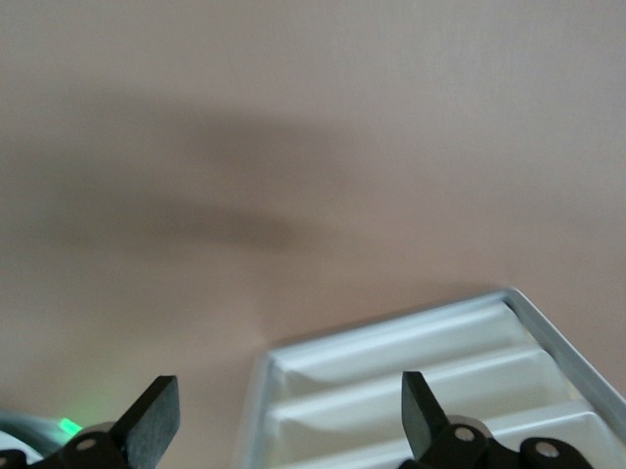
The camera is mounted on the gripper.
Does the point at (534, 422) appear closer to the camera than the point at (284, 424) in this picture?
yes
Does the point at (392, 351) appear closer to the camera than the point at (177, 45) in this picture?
no
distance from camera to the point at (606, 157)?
33.4cm
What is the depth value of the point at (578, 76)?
30.7cm
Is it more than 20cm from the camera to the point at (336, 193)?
yes
